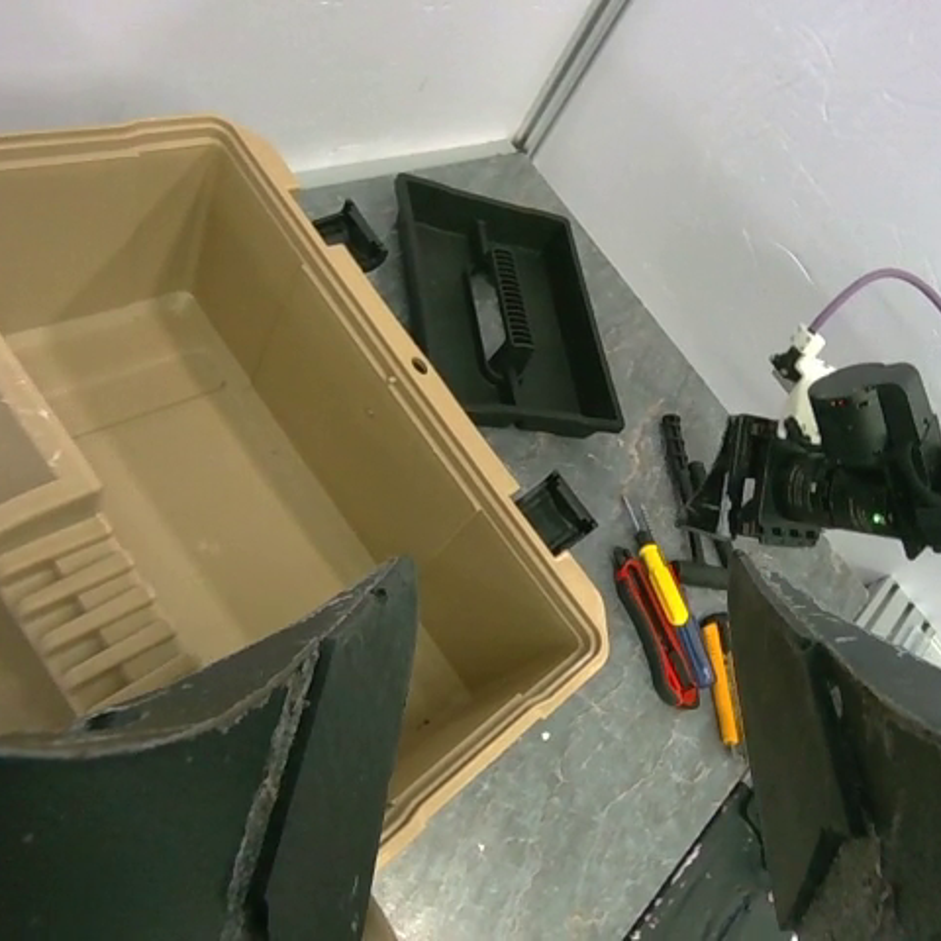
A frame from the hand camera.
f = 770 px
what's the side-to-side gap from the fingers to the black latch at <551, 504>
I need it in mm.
left: 19 mm
